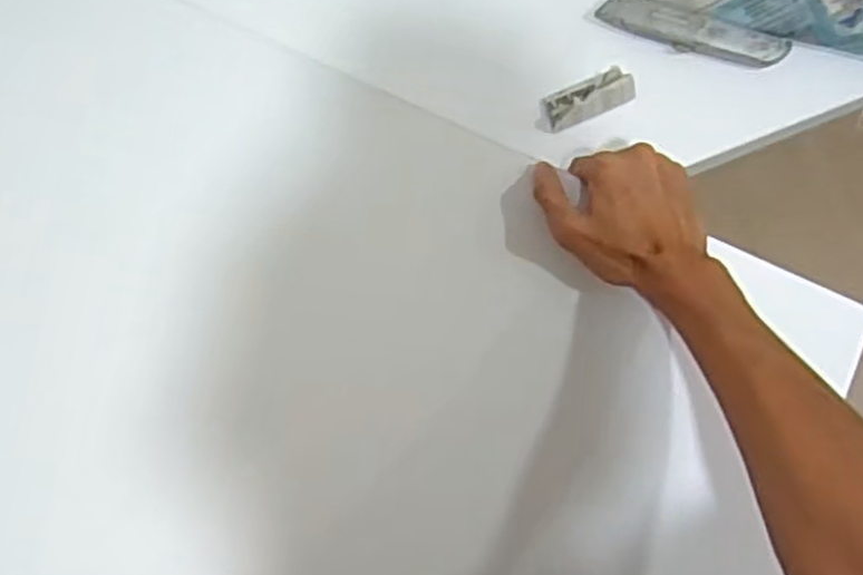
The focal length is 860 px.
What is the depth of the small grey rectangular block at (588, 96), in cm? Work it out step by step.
Edges: (540, 121), (634, 79)
Real size ~ 7.9 cm
Size in the image = sqrt((634 - 540)**2 + (121 - 79)**2) = 103 px
Distance from the camera = focal length * real size / size in the image = 860 * 7.9 / 103 = 66.0 cm
